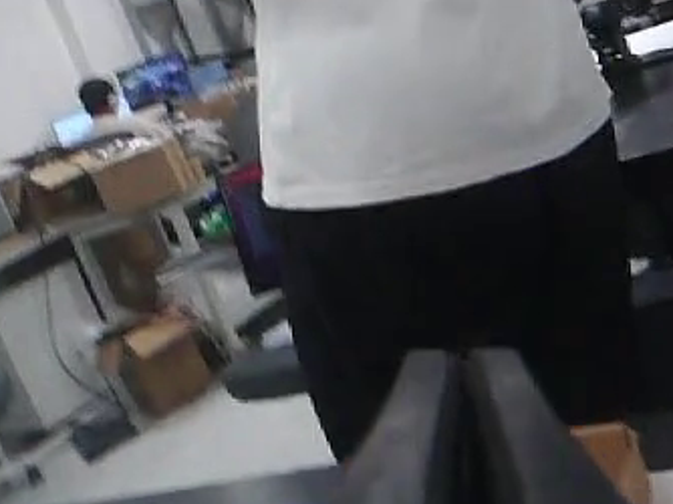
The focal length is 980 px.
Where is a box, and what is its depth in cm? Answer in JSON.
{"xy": [156, 359], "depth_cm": 340.2}
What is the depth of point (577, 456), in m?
0.092
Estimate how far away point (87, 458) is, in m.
3.342
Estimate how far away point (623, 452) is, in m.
0.565
